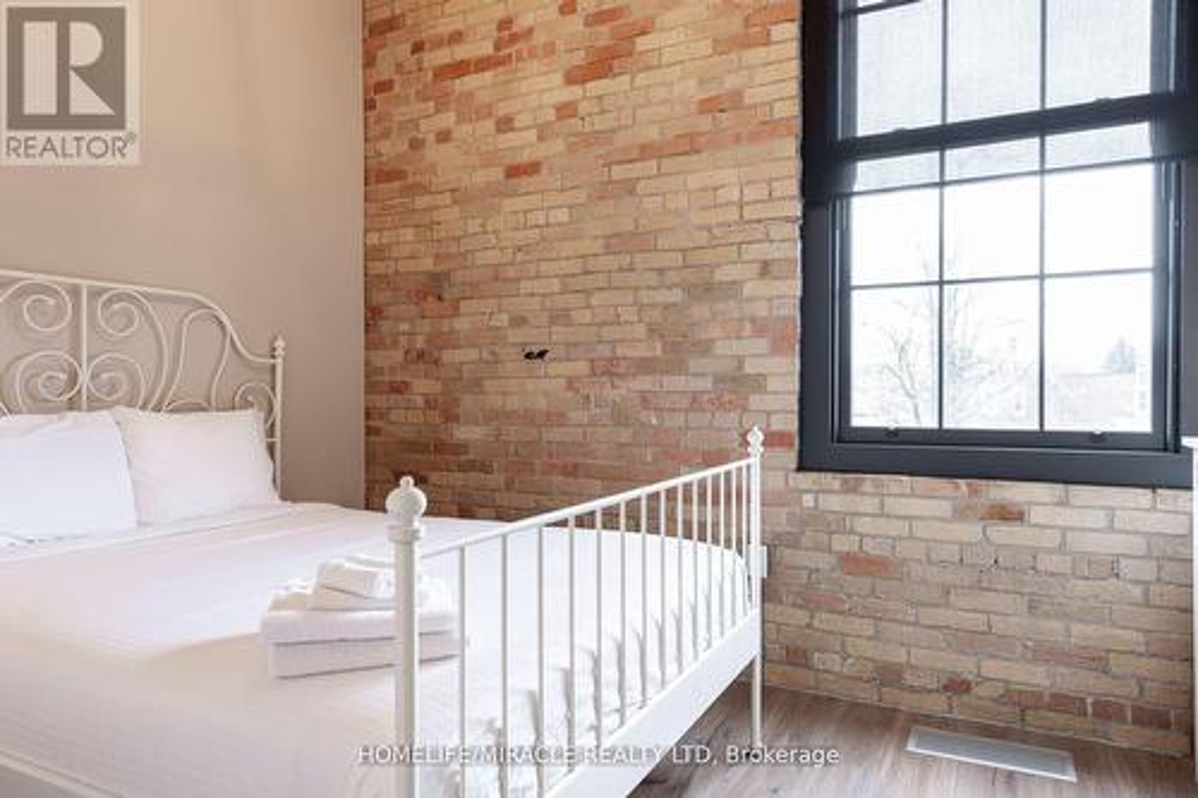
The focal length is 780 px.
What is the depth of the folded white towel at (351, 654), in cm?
116.4
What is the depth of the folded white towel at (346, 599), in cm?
117.1
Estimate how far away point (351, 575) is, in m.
1.184
